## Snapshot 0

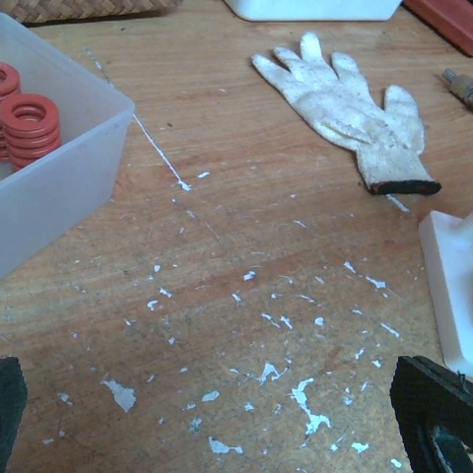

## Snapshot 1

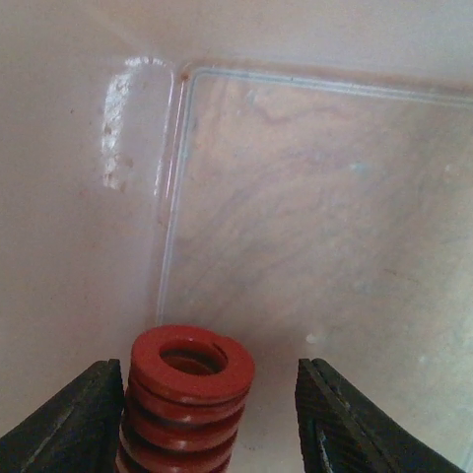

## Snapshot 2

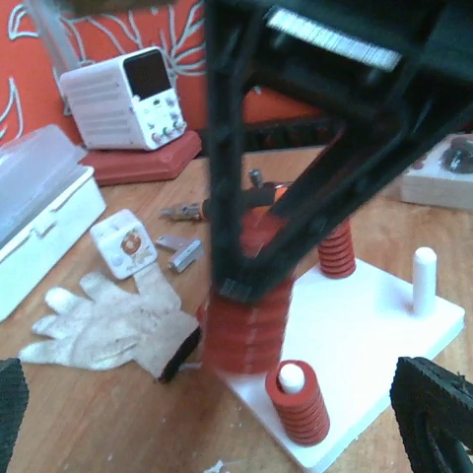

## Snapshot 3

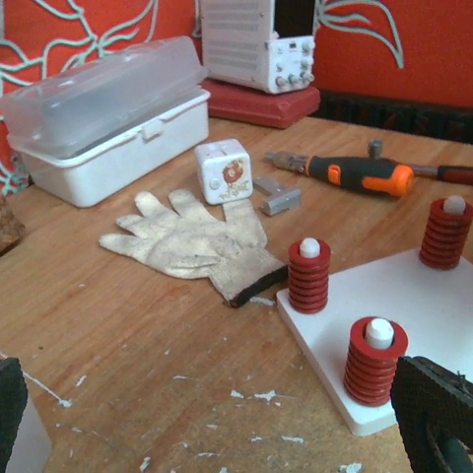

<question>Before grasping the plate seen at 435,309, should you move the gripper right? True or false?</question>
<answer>True.</answer>
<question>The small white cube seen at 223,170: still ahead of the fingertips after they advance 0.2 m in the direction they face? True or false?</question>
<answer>True.</answer>
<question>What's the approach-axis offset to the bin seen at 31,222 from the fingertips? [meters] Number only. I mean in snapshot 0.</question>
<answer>0.096</answer>
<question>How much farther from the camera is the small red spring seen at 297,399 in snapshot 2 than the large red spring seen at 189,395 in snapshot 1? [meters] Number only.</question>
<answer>0.128</answer>
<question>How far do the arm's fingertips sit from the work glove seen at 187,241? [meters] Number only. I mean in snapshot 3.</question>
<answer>0.307</answer>
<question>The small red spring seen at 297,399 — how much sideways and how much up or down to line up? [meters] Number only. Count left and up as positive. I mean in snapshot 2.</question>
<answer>(-0.048, -0.094)</answer>
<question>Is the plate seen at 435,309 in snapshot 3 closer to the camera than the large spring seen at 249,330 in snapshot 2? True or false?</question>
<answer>False.</answer>
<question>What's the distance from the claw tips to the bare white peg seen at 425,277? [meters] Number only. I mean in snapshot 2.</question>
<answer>0.213</answer>
